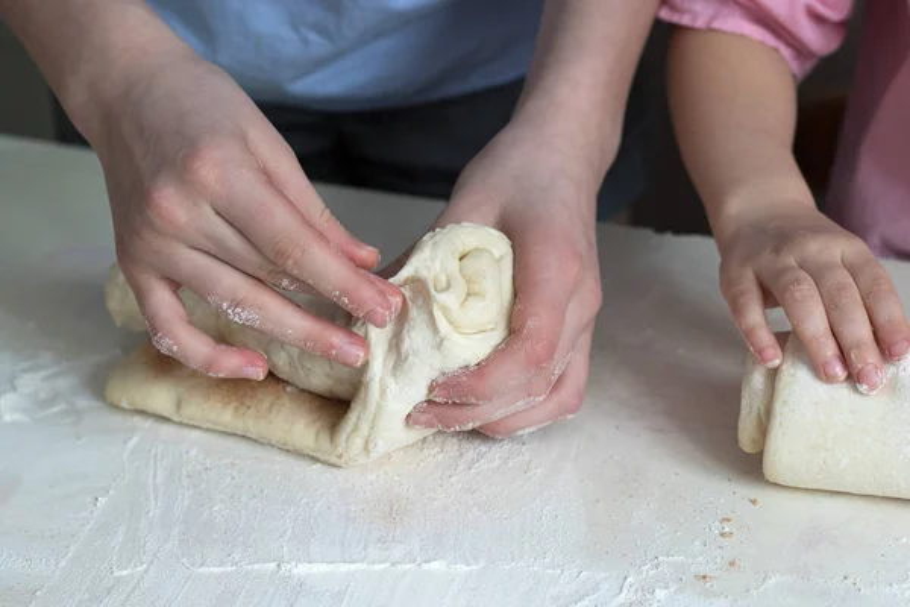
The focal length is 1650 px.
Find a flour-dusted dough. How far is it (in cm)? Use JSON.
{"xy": [373, 390], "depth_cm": 70.8}
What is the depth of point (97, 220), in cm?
91.0
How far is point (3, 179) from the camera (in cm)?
95.8
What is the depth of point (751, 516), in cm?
69.7
